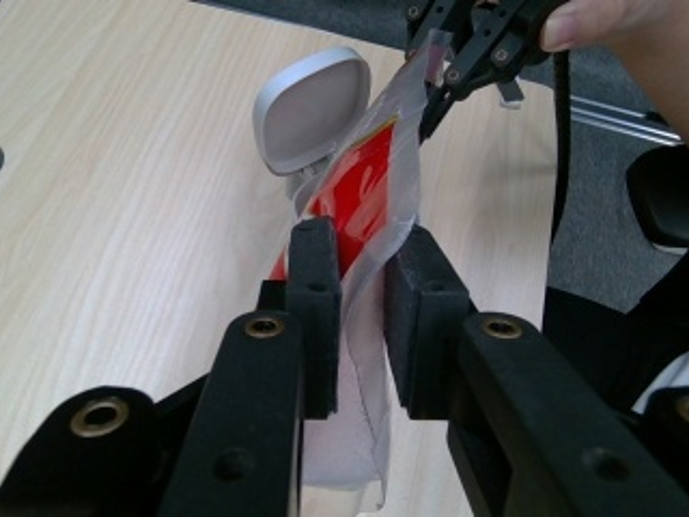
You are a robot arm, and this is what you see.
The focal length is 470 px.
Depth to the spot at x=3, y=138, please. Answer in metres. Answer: about 0.418m
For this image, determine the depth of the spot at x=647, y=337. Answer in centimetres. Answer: about 46.1cm
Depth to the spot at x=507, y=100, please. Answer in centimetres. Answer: about 47.4cm
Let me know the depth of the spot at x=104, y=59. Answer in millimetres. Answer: about 461mm
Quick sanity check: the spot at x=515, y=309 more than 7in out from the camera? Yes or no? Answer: yes
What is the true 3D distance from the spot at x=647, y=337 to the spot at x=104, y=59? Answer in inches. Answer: about 23.7in
